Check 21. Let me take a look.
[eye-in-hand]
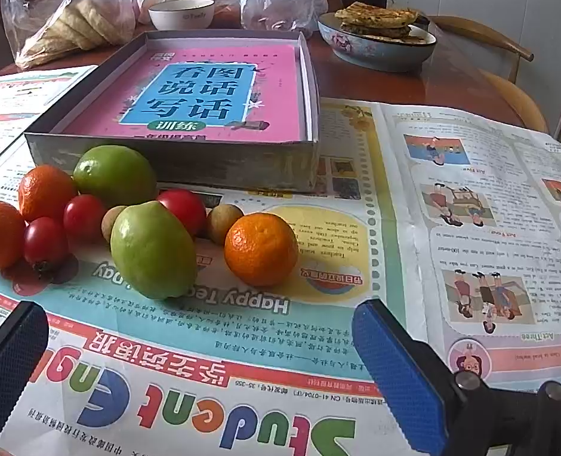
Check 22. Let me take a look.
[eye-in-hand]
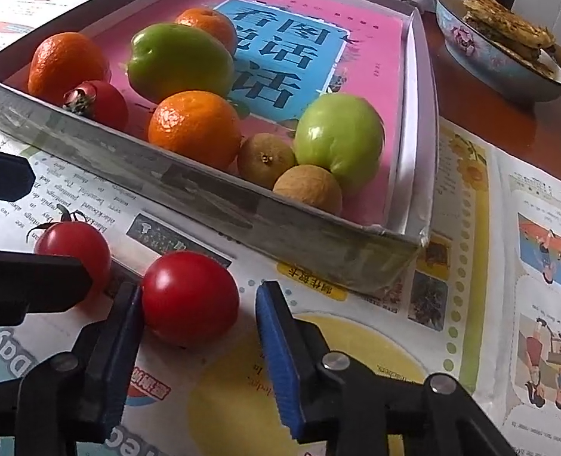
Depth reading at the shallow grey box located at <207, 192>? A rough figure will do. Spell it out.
thirteen centimetres
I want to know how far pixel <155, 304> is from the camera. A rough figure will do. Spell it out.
ten centimetres
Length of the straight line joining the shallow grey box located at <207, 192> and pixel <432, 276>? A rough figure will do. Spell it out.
eleven centimetres
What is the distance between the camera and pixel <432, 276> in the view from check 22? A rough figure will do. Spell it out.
sixteen centimetres
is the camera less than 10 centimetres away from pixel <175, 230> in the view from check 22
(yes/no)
no
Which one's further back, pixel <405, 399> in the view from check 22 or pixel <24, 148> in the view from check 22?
pixel <24, 148> in the view from check 22
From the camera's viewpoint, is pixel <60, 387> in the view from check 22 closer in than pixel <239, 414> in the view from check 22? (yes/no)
yes
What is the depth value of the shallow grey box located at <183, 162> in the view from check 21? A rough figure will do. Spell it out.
twenty-four centimetres
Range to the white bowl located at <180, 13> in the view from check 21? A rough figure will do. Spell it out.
forty-nine centimetres
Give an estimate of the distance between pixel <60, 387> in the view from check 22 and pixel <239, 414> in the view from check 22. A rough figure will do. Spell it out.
seven centimetres
